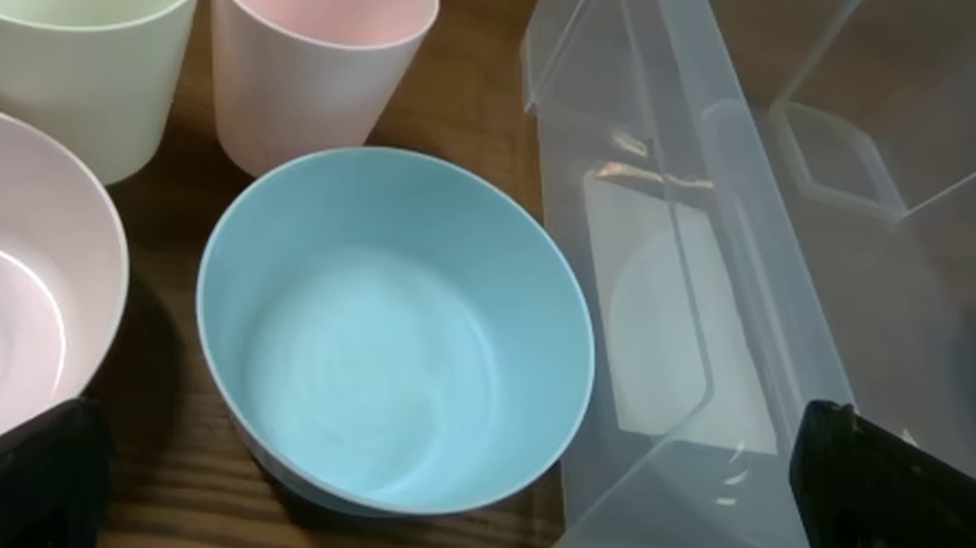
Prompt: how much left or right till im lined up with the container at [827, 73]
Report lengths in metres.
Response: right: 0.224

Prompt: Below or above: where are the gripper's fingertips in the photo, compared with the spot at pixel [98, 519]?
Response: above

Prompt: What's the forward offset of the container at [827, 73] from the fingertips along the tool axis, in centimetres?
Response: 34.3

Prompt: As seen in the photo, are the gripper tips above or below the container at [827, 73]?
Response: below

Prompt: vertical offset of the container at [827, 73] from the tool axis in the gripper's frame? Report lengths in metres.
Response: down: 0.056

